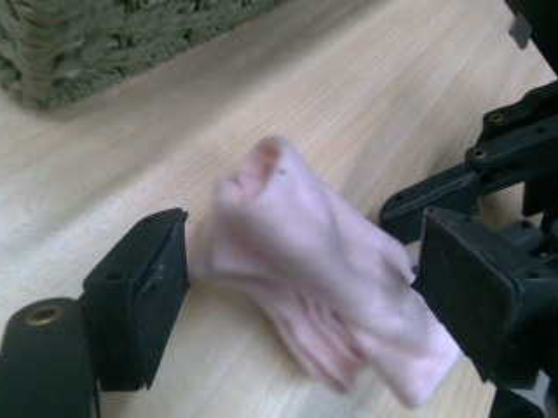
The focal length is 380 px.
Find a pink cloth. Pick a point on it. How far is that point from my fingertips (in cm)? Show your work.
Where the fingertips would meet: pixel (299, 234), depth ≈ 11.4 cm
Pink cloth: pixel (295, 249), depth ≈ 10.8 cm
Ahead = object depth - fingertip depth = 10.8 - 11.4 = -0.6 cm
Right of the fingertips ≈ -0.2 cm
Down from the fingertips ≈ 0.4 cm
Distance = √(ahead² + right² + down²) = √((-0.6)² + (-0.2)² + 0.4²) = 0.7 cm
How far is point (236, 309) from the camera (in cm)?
12.1
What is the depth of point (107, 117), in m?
0.12
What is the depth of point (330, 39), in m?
0.19
